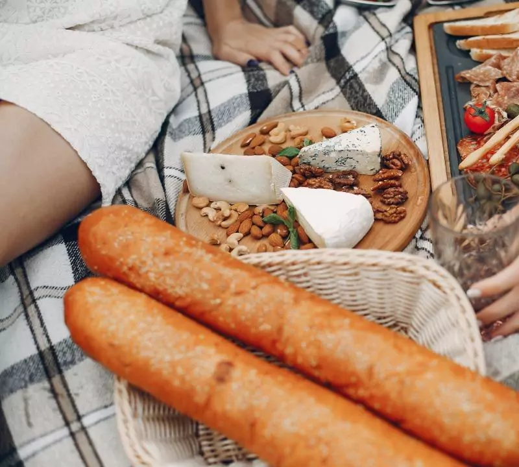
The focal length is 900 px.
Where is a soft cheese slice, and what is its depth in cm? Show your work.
Location: (235, 177)
Endpoints: (184, 169), (288, 185)
Apparent size = √((288 − 184)² + (185 − 169)²) = 105 px
Physical size ≈ 12.4 cm
Depth = focal length × physical size ÷ apparent size = 900 × 12.4 ÷ 105 = 106.3 cm
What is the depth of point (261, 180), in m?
1.044
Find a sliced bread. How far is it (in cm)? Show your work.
Location: (488, 53)
Endpoints: (470, 55), (514, 50)
Apparent size = √((514 − 470)² + (55 − 50)²) = 44 px
Physical size ≈ 5.6 cm
Depth = focal length × physical size ÷ apparent size = 900 × 5.6 ÷ 44 = 114.5 cm
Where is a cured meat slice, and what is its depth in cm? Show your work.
Location: (483, 72)
Endpoints: (457, 80), (510, 58)
Apparent size = √((510 − 457)² + (80 − 58)²) = 57 px
Physical size ≈ 7.1 cm
Depth = focal length × physical size ÷ apparent size = 900 × 7.1 ÷ 57 = 112.1 cm
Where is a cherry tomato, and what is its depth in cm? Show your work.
Location: (479, 117)
Endpoints: (472, 132), (486, 102)
Apparent size = √((486 − 472)² + (132 − 102)²) = 33 px
Physical size ≈ 3.8 cm
Depth = focal length × physical size ÷ apparent size = 900 × 3.8 ÷ 33 = 103.6 cm
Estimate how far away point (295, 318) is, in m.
0.835
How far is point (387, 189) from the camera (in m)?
1.034
